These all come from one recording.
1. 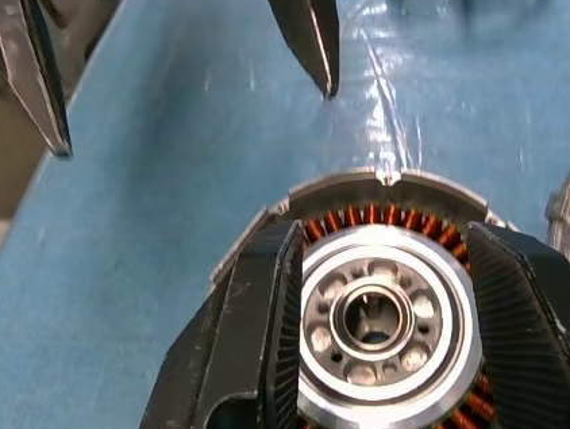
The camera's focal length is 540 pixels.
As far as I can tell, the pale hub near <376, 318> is 14.7 cm from the camera.
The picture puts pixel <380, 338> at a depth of 14.6 cm.
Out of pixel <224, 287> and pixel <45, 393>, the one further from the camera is pixel <45, 393>.
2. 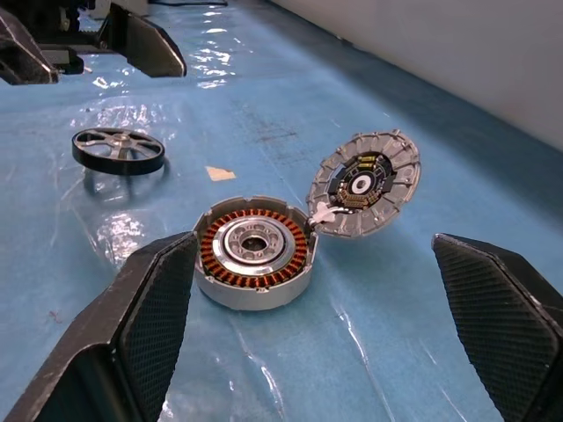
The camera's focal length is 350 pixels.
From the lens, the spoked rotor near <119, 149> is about 32.8 cm away.
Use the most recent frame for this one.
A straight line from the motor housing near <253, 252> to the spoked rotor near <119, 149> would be 18.4 cm long.
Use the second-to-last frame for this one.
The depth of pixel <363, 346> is 14.1 cm.
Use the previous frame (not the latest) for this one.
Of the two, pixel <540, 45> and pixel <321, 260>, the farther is pixel <540, 45>.
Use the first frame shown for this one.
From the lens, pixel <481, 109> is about 22.0 cm away.
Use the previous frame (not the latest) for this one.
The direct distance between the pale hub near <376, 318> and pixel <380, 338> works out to 0.6 cm.
